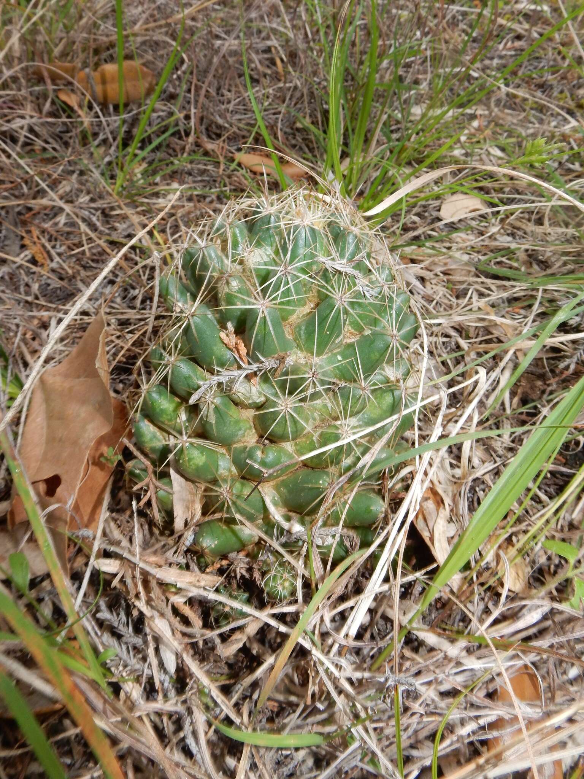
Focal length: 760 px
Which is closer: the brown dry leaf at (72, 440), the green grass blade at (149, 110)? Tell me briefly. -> Should be the brown dry leaf.
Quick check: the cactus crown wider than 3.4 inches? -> No
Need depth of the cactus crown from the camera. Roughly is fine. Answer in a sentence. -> It's roughly 8 inches from the lens.
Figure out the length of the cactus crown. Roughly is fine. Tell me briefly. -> Estimated 4 inches.
